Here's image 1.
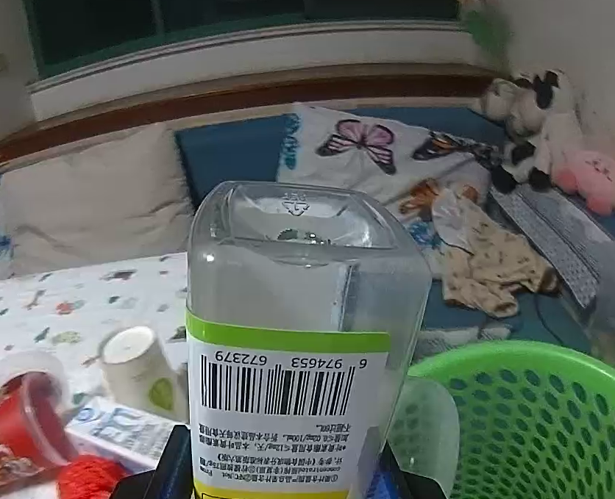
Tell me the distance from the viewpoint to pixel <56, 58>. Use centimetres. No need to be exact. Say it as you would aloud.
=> one hundred ninety-one centimetres
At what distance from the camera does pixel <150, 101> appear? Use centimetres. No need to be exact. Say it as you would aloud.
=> one hundred fifty-six centimetres
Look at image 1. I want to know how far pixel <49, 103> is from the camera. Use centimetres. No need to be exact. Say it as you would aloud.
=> one hundred eighty-seven centimetres
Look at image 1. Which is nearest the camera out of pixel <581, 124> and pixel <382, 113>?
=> pixel <581, 124>
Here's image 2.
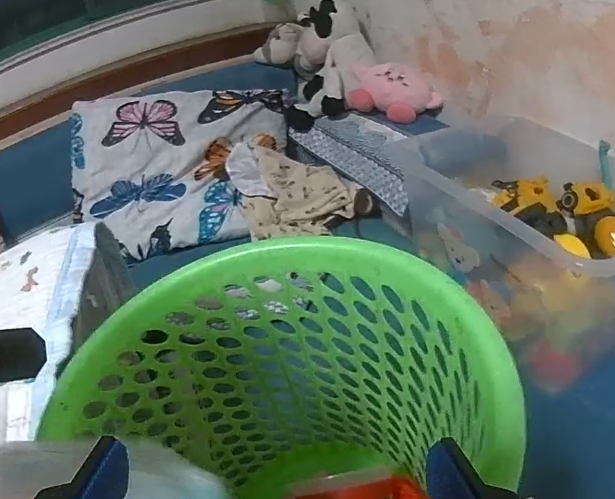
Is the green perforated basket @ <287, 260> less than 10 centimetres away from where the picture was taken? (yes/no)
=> no
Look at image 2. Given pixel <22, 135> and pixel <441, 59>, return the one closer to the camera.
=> pixel <441, 59>
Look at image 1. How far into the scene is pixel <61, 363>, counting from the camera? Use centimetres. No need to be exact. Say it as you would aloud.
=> forty-five centimetres
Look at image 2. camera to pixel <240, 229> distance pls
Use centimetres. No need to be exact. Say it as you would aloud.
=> one hundred five centimetres
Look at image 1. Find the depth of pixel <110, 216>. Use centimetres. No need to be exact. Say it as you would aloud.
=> one hundred twenty centimetres
